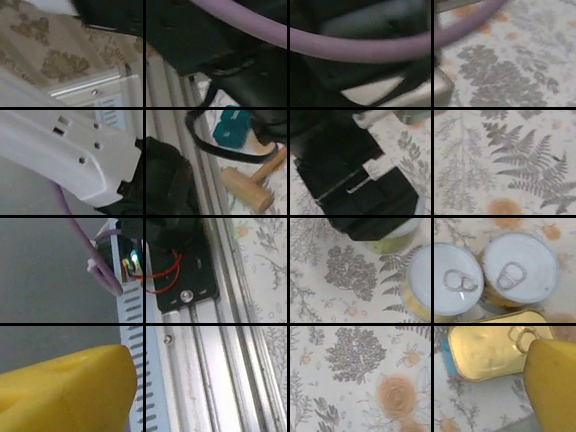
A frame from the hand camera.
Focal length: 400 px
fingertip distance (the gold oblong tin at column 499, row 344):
34 cm
